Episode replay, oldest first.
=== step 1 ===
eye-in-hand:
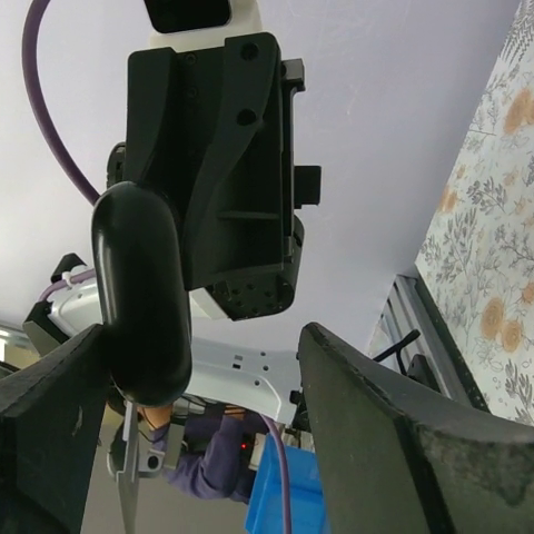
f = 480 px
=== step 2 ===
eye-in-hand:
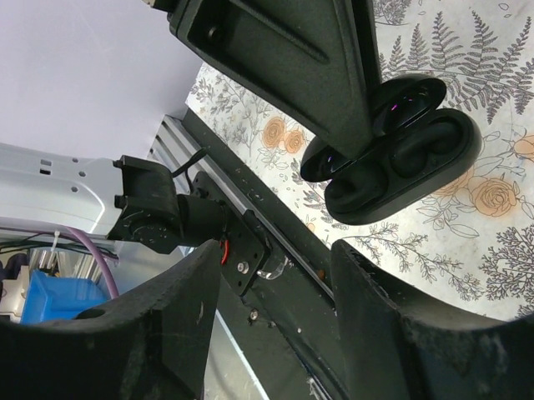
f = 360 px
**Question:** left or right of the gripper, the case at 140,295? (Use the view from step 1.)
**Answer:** Left

